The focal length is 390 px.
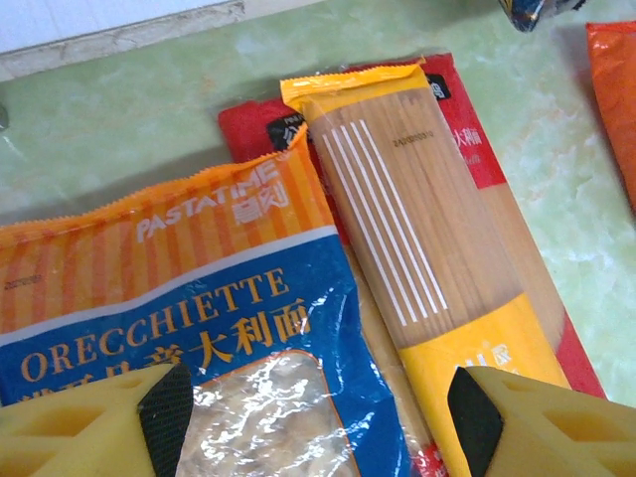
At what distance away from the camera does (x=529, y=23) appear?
21.5 cm

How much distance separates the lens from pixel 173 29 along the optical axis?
19.9cm

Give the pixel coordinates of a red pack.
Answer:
(477, 159)

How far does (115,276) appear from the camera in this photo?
0.595 ft

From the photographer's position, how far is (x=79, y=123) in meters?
0.23

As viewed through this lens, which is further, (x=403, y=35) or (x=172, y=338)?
(x=403, y=35)

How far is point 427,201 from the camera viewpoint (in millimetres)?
209

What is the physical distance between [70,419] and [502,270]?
8.11 inches

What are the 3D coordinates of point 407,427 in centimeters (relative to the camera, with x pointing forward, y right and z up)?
(19.5, 4.5, -9.5)

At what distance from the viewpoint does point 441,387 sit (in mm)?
187

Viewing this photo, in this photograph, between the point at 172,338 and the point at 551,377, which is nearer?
the point at 172,338

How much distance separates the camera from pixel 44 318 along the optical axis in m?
0.17

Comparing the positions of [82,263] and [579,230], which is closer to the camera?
[82,263]

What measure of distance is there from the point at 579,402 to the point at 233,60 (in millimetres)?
270

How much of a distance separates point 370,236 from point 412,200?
0.102 feet

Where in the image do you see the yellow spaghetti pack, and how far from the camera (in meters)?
(417,248), 0.199 meters

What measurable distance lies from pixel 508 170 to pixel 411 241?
0.14m

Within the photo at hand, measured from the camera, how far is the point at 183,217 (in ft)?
0.63

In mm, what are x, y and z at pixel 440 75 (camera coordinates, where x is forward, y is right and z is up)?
(262, 83, 110)
